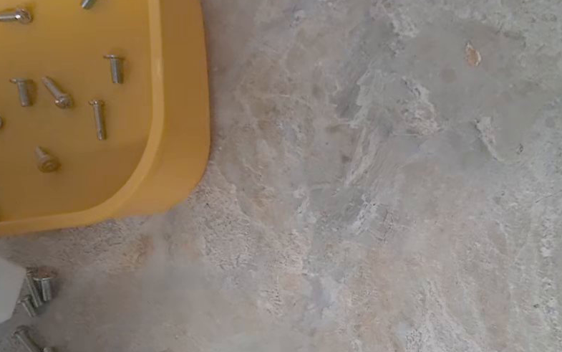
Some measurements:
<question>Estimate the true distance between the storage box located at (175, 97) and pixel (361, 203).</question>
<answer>~10.6 cm.</answer>
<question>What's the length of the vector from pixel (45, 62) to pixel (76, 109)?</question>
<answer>~3.7 cm.</answer>
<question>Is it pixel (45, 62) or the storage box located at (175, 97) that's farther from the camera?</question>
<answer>Pixel (45, 62).</answer>
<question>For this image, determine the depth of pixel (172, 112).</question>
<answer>~25.4 cm.</answer>
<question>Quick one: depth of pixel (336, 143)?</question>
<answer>~28.2 cm.</answer>
